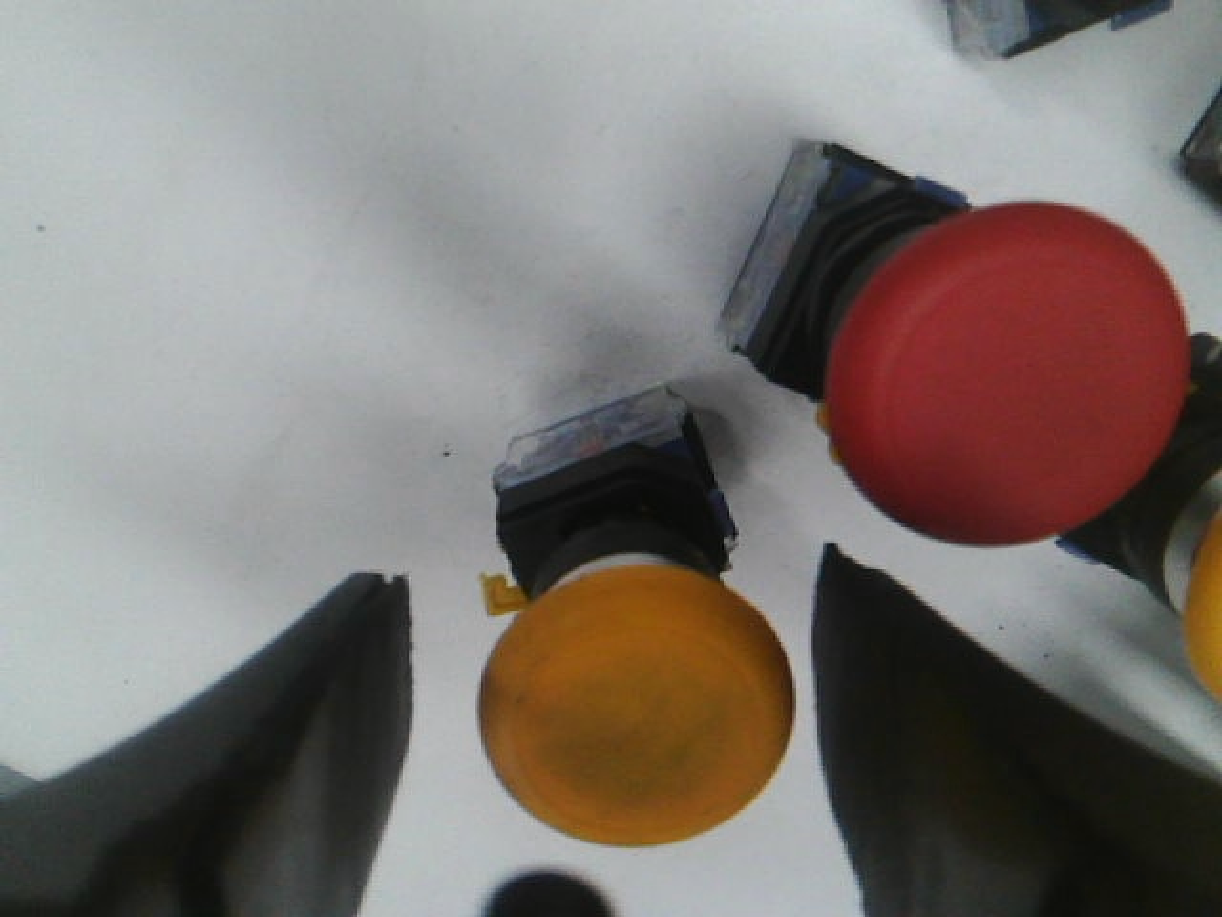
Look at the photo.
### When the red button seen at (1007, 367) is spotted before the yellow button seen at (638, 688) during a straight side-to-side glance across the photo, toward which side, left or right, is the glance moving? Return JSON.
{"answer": "left"}

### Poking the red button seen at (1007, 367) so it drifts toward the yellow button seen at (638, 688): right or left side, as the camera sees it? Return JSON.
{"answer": "right"}

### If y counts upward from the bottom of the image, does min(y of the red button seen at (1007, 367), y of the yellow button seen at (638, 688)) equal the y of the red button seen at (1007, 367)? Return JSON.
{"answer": "no"}

